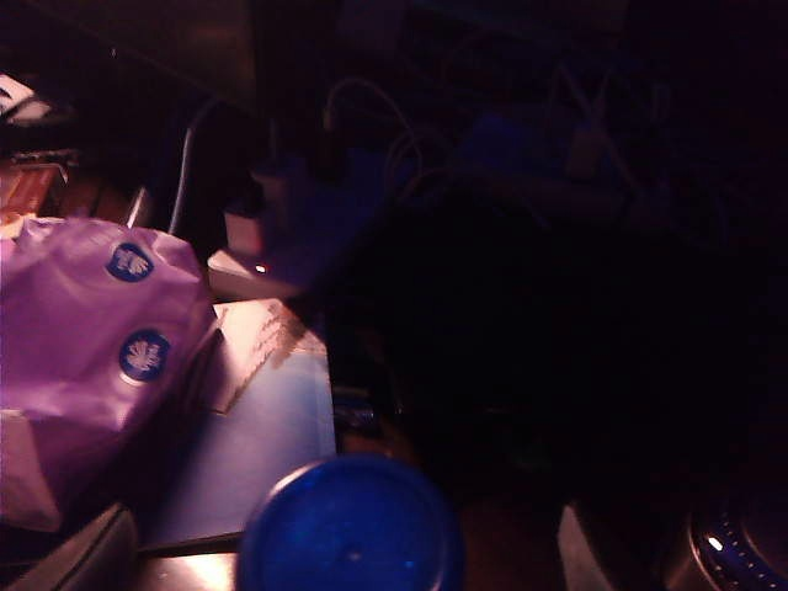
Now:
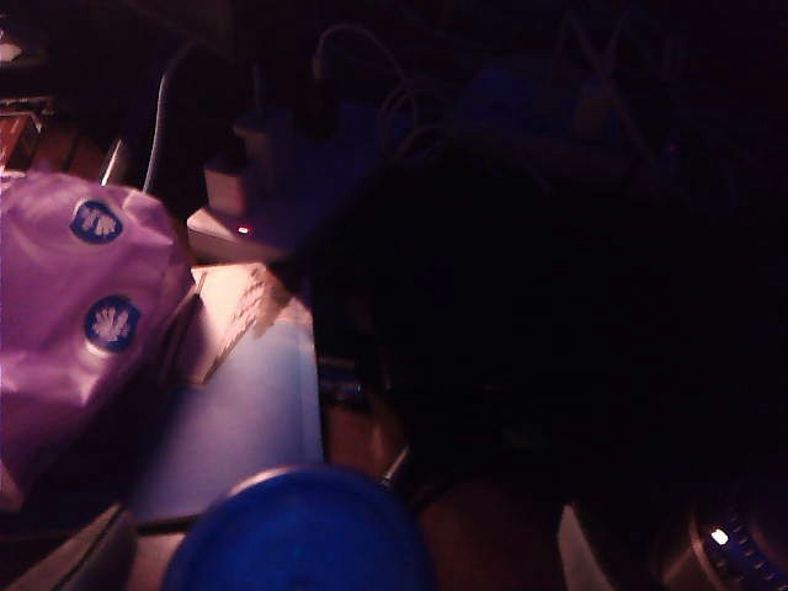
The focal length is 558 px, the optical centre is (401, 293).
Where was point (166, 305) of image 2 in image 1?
[192, 339]
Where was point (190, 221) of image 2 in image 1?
[210, 261]
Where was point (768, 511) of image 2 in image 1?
[760, 516]
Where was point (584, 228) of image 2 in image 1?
[582, 262]
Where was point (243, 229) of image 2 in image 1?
[260, 268]
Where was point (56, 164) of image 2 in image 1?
[88, 211]
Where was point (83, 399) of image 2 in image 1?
[118, 425]
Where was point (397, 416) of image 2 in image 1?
[408, 441]
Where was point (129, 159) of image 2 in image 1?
[153, 206]
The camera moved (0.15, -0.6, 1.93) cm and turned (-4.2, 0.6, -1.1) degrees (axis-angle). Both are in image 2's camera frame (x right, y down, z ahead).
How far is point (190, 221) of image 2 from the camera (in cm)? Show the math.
Same point in image 1: (210, 261)
Lens distortion: small
With the camera's turn undone = (210, 261) rotated by (4.2, -0.6, 1.1) degrees = (203, 216)
Parallax in x = 203 − 190 = 13 px
Pixels from centre = 203 − 401 = -198 px
Depth = (focal length × move right − pixels from centre × move ahead) / parallax = (558 × 0.15 − (-198) × 1.93) / 13 = (83.7 − (-382.14)) / 13 = 465.84 / 13 = 35.8 cm
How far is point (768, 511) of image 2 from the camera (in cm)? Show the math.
Same point in image 1: (760, 516)
Lens distortion: small
With the camera's turn undone = (760, 516) rotated by (4.2, -0.6, 1.1) degrees = (739, 475)
Parallax in y = 475 − 511 = -36 px
Pixels from centre = 475 − 293 = 182 px
Depth = (focal length × move down − pixels from centre × move ahead) / parallax = (558 × (-0.6) − 182 × 1.93) / (-36) = (-334.8 − 351.26) / (-36) = -686.06 / (-36) = 19.1 cm
